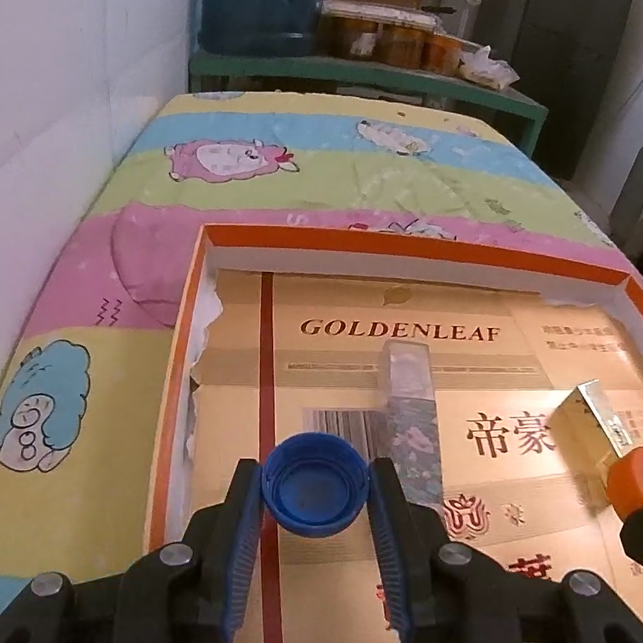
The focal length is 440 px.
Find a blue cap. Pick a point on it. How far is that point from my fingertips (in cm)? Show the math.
Where the fingertips would meet: at (315, 472), depth ≈ 13.1 cm
Blue cap: at (316, 479), depth ≈ 12.7 cm
Forward = object depth − fingertip depth = 12.7 − 13.1 = -0.4 cm
Right of the fingertips ≈ 0.0 cm
Down from the fingertips ≈ 0.1 cm
Distance = √(forward² + right² + down²) = √((-0.4)² + 0.0² + 0.1²) = 0.4 cm
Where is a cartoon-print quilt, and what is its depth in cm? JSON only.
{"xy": [60, 463], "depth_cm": 15.5}
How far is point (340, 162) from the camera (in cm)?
37.8
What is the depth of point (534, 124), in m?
0.837
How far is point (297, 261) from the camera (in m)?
0.241
